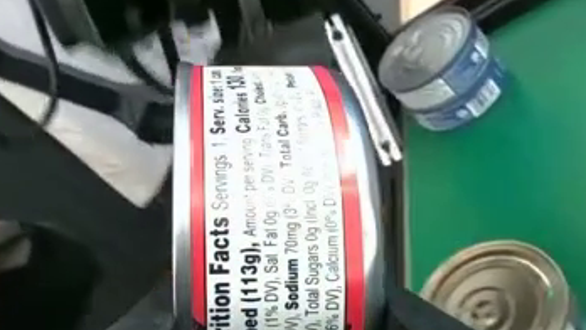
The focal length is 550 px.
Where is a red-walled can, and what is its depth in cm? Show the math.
Location: (277, 187)
Endpoints: (174, 260), (381, 260)
Size in the image = 381 - 174 = 207 px
Real size ~ 3.2 cm
Distance = focal length * real size / size in the image = 550 * 3.2 / 207 = 8.5 cm
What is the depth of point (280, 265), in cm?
8.3
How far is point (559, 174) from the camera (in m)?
0.367
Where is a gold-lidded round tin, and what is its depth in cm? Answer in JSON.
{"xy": [497, 287], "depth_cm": 30.4}
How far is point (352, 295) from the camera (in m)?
0.085
